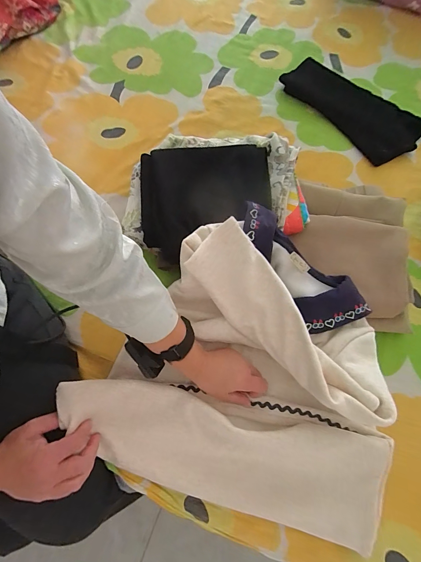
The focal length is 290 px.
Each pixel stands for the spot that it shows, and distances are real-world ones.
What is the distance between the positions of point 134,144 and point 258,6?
0.75m

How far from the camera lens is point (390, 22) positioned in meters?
0.89

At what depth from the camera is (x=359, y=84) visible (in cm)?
78.2

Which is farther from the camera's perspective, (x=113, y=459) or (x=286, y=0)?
(x=286, y=0)

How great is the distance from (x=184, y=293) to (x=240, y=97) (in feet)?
2.01

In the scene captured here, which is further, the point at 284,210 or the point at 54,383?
the point at 284,210

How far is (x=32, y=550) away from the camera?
905 mm

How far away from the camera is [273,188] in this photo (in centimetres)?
55.3

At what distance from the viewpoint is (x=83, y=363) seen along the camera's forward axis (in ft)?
1.75

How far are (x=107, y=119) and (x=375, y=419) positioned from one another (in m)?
0.85

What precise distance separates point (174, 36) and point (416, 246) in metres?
0.93

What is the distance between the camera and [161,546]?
0.89 meters

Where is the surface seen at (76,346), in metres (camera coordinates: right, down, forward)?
(-0.249, 0.120, 0.544)

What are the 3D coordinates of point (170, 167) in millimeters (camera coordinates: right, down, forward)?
(-79, -224, 568)

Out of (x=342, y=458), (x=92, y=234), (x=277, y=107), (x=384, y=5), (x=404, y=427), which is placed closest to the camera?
(x=92, y=234)

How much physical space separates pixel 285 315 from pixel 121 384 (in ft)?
0.91

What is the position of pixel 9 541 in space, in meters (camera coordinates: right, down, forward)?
(-0.351, 0.452, 0.519)

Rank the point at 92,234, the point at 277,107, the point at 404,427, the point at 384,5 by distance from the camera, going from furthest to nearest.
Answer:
the point at 384,5 → the point at 277,107 → the point at 404,427 → the point at 92,234

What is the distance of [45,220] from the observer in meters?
0.24

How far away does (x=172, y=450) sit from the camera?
1.521ft

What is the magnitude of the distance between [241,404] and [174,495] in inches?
6.79

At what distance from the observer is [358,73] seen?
0.83 m

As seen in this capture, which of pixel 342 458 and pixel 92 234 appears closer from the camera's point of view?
pixel 92 234
